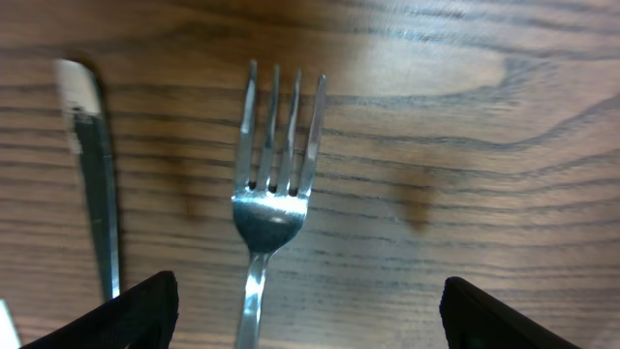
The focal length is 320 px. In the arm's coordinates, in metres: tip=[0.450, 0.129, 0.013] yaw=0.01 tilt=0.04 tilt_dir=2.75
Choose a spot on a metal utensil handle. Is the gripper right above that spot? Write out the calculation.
Metal utensil handle: at (259, 258)
Going straight down, the gripper lands at: (310, 247)
Gap right in the image ≈ -0.018 m
Gap up in the image ≈ -0.005 m
Image right, in the arm's axes = (cos(yaw), sin(yaw)) = (cos(0.01), sin(0.01)) = (1.000, 0.010)
Image up, in the arm's axes = (-sin(yaw), cos(yaw)) = (-0.010, 1.000)
Move = gap right * image right + gap up * image up = -0.018 * (1.000, 0.010) + (-0.005) * (-0.010, 1.000) = (-0.018, -0.005) m
Goal = tip + move = (0.450, 0.129) + (-0.018, -0.005) = (0.432, 0.124) m
Length of the move = sqrt((-0.018)^2 + (-0.005)^2) = 0.019 m
Lined up (within 0.02 m)? 0.019 < 0.02, so yes
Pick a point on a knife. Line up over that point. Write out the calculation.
Knife: at (80, 101)
Going straight down, the gripper lands at: (310, 247)
Gap right in the image ≈ -0.067 m
Gap up in the image ≈ 0.052 m
Image right, in the arm's axes = (cos(yaw), sin(yaw)) = (cos(0.01), sin(0.01)) = (1.000, 0.010)
Image up, in the arm's axes = (-sin(yaw), cos(yaw)) = (-0.010, 1.000)
Move = gap right * image right + gap up * image up = -0.067 * (1.000, 0.010) + 0.052 * (-0.010, 1.000) = (-0.068, 0.051) m
Goal = tip + move = (0.450, 0.129) + (-0.068, 0.051) = (0.382, 0.180) m
Length of the move = sqrt((-0.068)^2 + 0.051^2) = 0.085 m
Lined up to begin with (within 0.02 m)? 0.085 >= 0.02, so no
